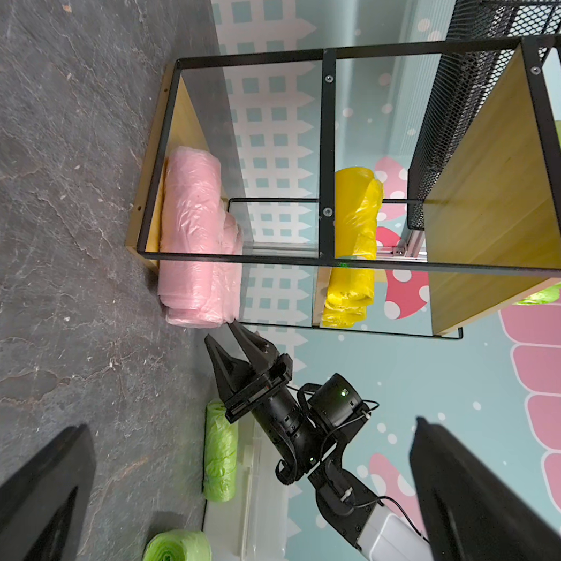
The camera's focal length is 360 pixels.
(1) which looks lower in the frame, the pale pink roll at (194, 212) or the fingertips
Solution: the fingertips
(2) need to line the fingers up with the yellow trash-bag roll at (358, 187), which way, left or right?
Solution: right
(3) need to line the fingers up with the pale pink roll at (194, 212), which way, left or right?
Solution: left
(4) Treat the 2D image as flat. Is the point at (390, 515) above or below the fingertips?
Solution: below
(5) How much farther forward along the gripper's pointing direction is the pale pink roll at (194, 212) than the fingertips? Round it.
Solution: around 0.26 m
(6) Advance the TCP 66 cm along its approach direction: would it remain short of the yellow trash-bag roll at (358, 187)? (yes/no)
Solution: no
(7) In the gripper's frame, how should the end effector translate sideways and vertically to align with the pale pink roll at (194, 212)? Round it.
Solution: 0.05 m to the left; 0.04 m down
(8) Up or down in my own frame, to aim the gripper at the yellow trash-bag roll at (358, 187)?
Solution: down
